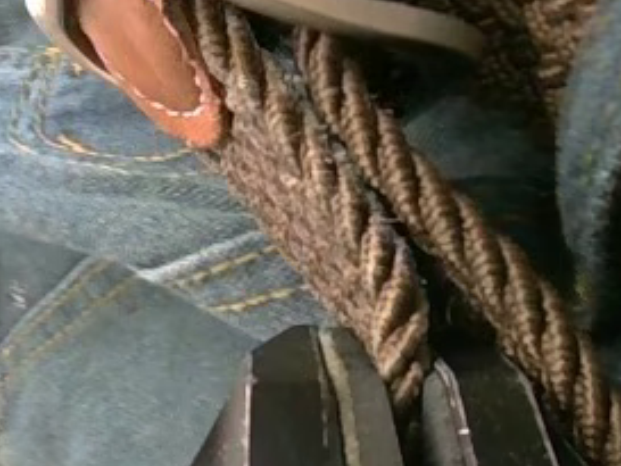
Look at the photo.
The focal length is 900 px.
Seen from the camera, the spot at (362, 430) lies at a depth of 6.9 cm.
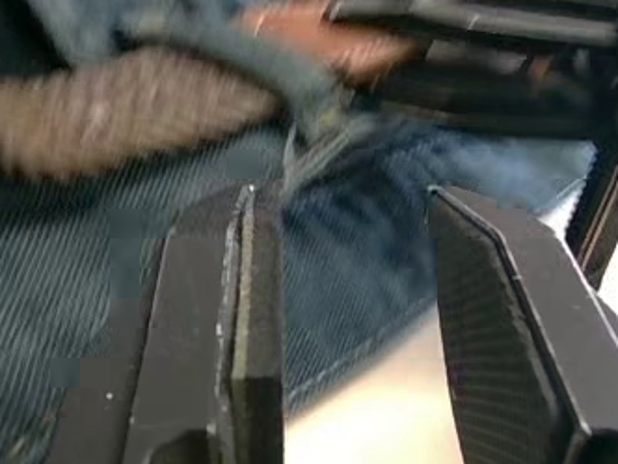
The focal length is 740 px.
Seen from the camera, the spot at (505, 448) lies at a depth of 7.1 cm.
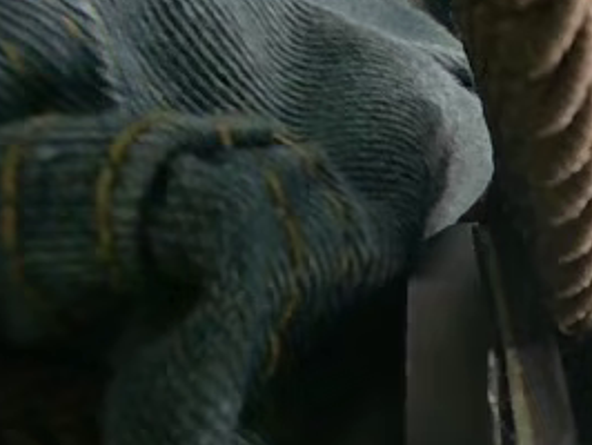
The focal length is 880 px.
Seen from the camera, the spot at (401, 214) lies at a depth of 8.2 cm.
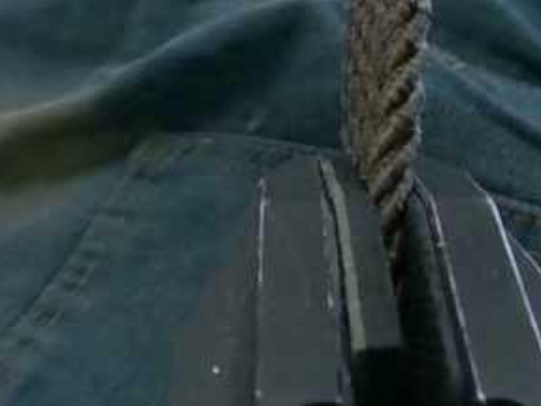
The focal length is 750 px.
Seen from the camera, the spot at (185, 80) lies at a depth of 22.5 cm.
